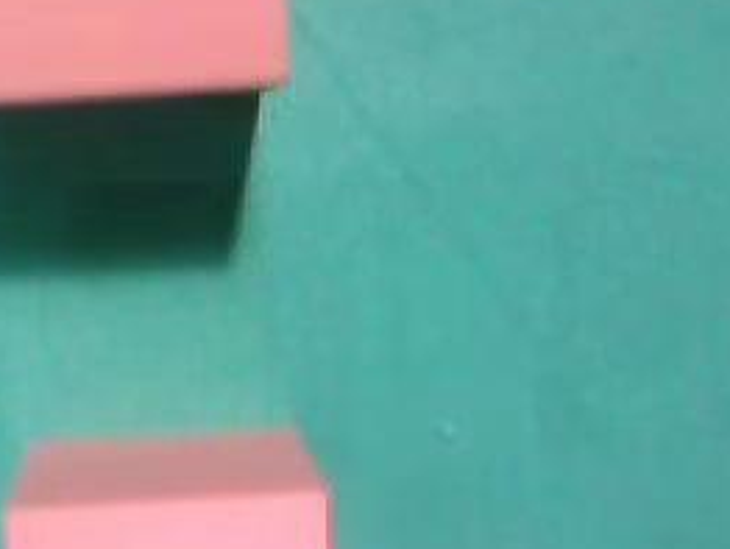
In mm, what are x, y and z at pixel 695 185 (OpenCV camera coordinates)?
(36, -10, 159)

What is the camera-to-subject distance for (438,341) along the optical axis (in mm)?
156

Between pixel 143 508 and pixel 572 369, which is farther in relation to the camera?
pixel 572 369

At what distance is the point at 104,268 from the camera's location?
0.148 metres

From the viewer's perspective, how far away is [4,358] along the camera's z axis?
0.147 m

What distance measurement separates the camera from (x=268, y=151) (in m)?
0.150

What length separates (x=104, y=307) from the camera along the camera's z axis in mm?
148

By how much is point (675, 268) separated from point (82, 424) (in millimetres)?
68

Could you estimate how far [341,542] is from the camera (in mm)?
156

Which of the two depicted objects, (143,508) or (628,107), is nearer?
(143,508)

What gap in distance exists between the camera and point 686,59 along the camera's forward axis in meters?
0.158

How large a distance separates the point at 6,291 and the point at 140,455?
0.024m

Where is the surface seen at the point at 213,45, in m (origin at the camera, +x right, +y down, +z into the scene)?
(-0.013, -0.020, 0.118)

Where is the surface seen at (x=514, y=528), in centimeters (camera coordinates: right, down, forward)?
(1.7, 2.9, 16.0)

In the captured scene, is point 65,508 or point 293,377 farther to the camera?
point 293,377

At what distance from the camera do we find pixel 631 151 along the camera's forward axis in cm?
15.8

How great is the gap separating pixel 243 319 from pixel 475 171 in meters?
0.030

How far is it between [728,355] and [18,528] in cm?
8.4

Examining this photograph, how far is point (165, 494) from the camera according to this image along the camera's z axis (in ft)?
0.410

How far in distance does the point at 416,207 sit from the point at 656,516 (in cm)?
4.6
